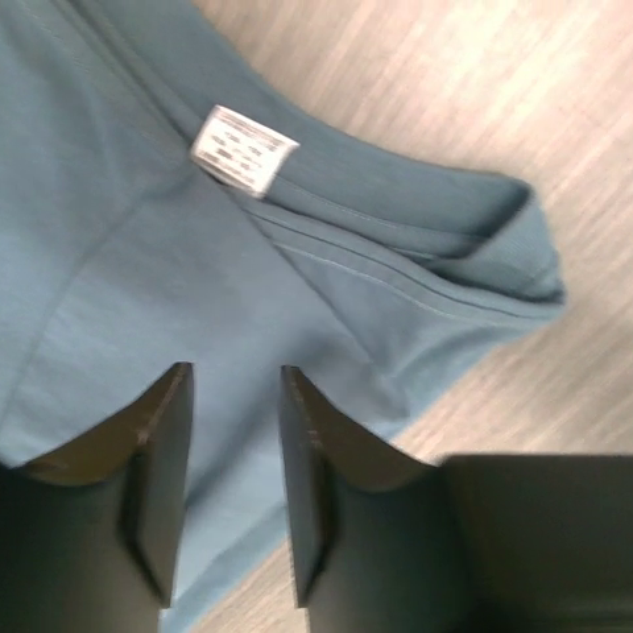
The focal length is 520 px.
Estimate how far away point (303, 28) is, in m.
0.15
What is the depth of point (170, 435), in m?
0.11
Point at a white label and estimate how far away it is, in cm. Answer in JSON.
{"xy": [243, 149], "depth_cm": 16.6}
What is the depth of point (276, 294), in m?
0.18
